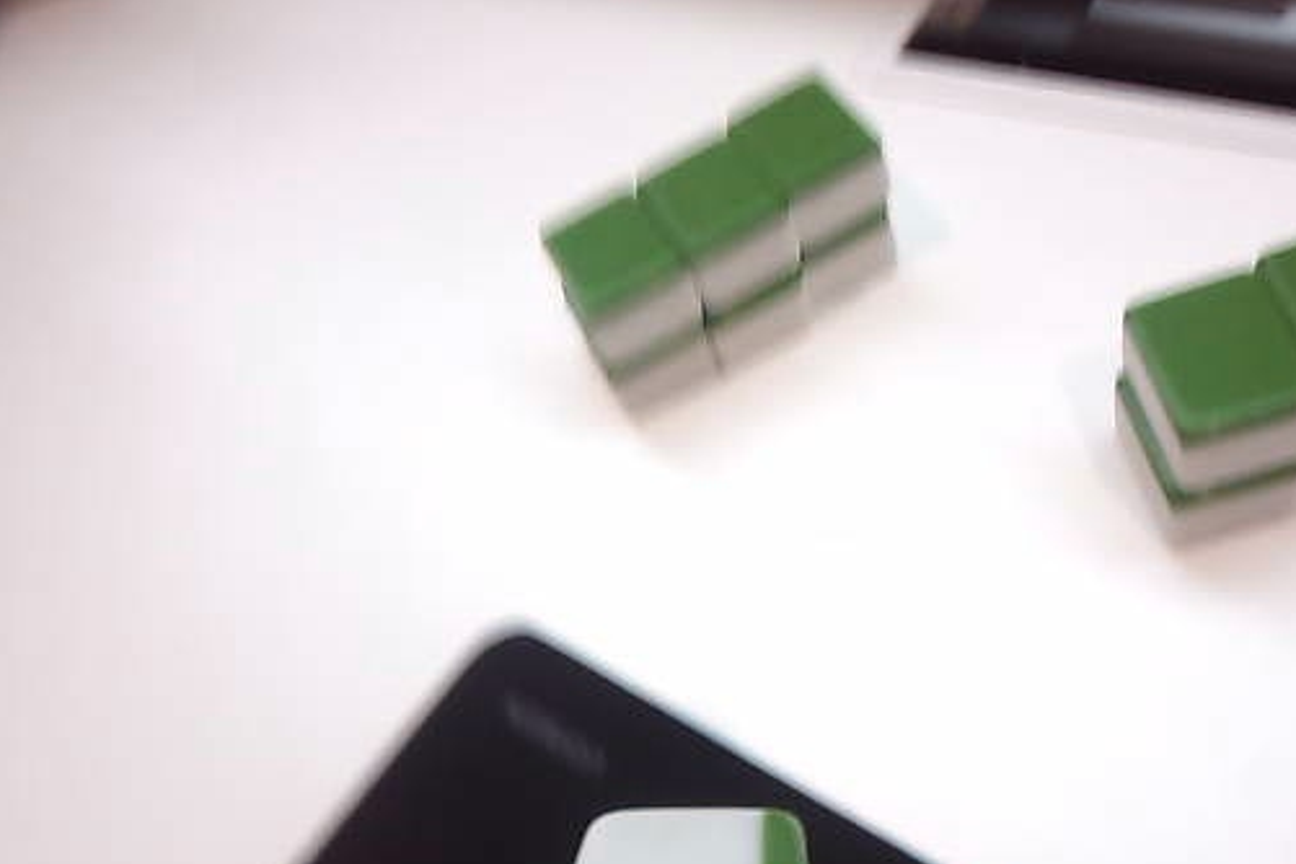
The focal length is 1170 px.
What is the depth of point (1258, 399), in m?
0.259
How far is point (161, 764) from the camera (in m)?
0.341
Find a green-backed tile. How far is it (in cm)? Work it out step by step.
Pixel: (1230, 368)
Edges: (1156, 389), (1289, 326)
Size in the image = sqrt((1289 - 1156)**2 + (389 - 326)**2) = 147 px
Real size ~ 3.2 cm
Depth = focal length * real size / size in the image = 1170 * 3.2 / 147 = 25.5 cm
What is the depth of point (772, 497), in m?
0.336
